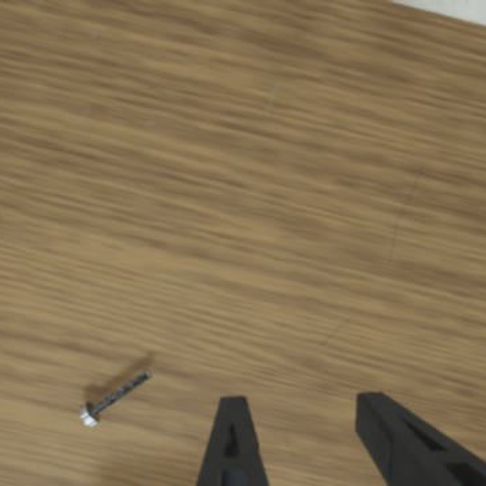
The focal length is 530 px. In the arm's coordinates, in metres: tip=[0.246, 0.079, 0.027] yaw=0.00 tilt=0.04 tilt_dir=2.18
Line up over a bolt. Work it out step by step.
Bolt: pixel (93, 411)
Spot straight below the gripper: (256, 307)
Gap right in the image ≈ -0.051 m
Gap up in the image ≈ -0.030 m
Image right, in the arm's axes = (cos(yaw), sin(yaw)) = (cos(0.00), sin(0.00)) = (1.000, 0.000)
Image up, in the arm's axes = (-sin(yaw), cos(yaw)) = (0.000, 1.000)
Move = gap right × image right + gap up × image up = -0.051 × (1.000, 0.000) + (-0.030) × (0.000, 1.000) = (-0.051, -0.030) m
Target = tip + move = (0.246, 0.079) + (-0.051, -0.030) = (0.195, 0.049) m
Distance to move = √((-0.051)² + (-0.030)²) = 0.059 m
Lined up before moving (within 0.02 m)? 0.059 ≥ 0.02, so no
